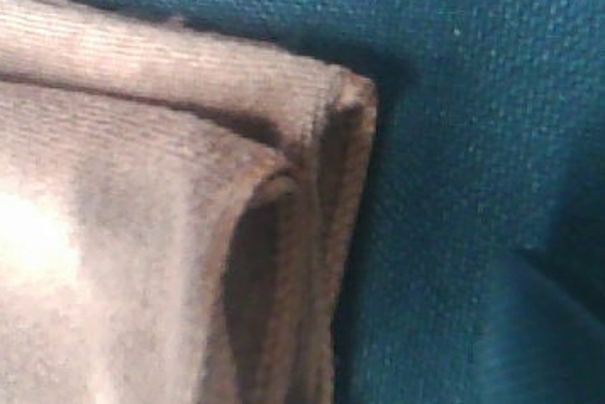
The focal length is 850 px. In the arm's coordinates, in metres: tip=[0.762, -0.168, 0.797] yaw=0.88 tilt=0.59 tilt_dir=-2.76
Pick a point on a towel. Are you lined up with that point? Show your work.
Towel: pixel (116, 196)
Where the gripper would land: (195, 318)
Error right in the image ≈ -0.016 m
Error up in the image ≈ 0.015 m
Image right, in the arm's axes = (cos(yaw), sin(yaw)) = (cos(0.88), sin(0.88)) = (0.637, 0.771)
Image up, in the arm's axes = (-sin(yaw), cos(yaw)) = (-0.771, 0.637)
Move = error right × image right + error up × image up = -0.016 × (0.637, 0.771) + 0.015 × (-0.771, 0.637) = (-0.022, -0.003) m
New position = tip + move = (0.762, -0.168) + (-0.022, -0.003) = (0.740, -0.171) m
Length of the move = √((-0.022)² + (-0.003)²) = 0.022 m
Lined up (within 0.02 m)? 0.022 ≥ 0.02, so no
